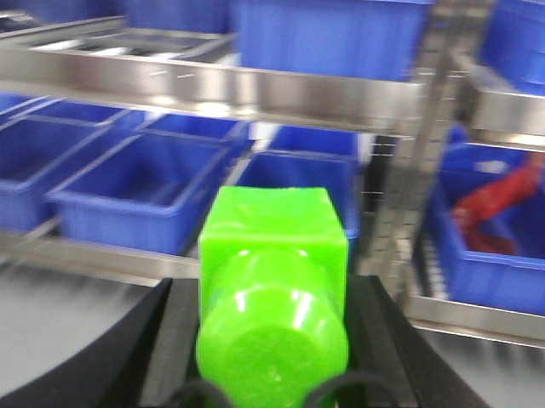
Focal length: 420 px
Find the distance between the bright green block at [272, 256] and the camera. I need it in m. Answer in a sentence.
The bright green block at [272, 256] is at a depth of 0.099 m.

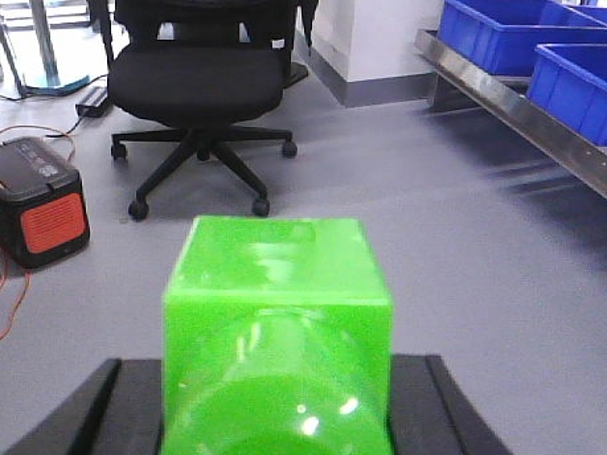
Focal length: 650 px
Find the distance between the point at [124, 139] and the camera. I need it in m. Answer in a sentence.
The point at [124, 139] is at a depth of 2.184 m.

